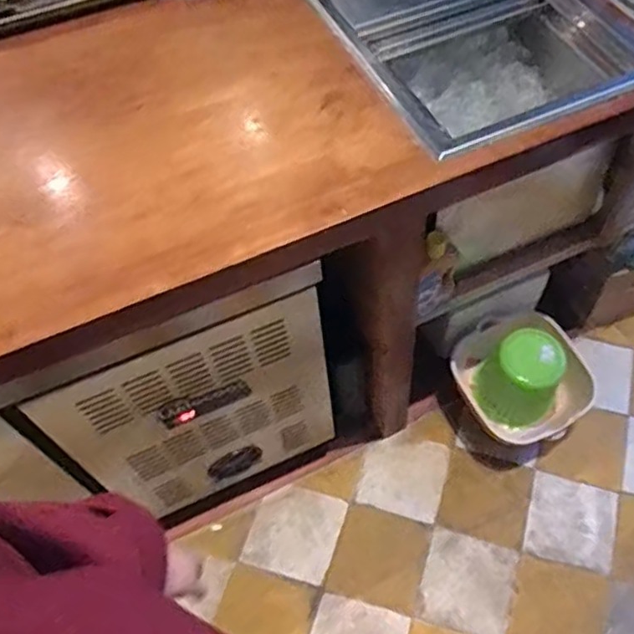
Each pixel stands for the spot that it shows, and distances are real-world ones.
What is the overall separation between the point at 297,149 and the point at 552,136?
371 mm

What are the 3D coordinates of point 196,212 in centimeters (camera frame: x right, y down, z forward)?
(-16.2, -14.1, 91.2)

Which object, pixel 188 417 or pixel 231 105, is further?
pixel 188 417

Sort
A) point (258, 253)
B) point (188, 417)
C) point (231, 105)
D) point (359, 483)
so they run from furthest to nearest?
1. point (359, 483)
2. point (188, 417)
3. point (231, 105)
4. point (258, 253)

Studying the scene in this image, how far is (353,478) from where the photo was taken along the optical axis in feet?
4.957

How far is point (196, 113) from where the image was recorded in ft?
3.358

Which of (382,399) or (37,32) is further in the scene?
(382,399)

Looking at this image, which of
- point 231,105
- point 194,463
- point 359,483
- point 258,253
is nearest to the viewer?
point 258,253

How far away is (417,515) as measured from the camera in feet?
4.715

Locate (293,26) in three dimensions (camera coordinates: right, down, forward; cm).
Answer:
(-3.8, -48.6, 111.3)

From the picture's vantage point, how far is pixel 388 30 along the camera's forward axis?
111.9 cm

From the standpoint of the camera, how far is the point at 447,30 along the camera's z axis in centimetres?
114.7

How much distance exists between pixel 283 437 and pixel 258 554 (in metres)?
0.290

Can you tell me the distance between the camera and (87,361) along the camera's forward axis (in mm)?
901

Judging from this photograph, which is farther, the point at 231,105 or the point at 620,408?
the point at 620,408

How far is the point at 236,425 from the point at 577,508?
2.530ft

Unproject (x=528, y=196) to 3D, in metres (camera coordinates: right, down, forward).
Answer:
(0.392, -0.224, 1.192)

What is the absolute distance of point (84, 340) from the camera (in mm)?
861

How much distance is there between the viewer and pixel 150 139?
99.8 centimetres

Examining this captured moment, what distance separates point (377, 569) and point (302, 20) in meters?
1.084

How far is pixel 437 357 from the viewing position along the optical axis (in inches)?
59.83

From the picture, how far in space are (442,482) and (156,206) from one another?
0.910 meters

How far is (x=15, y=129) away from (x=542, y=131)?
76.6cm
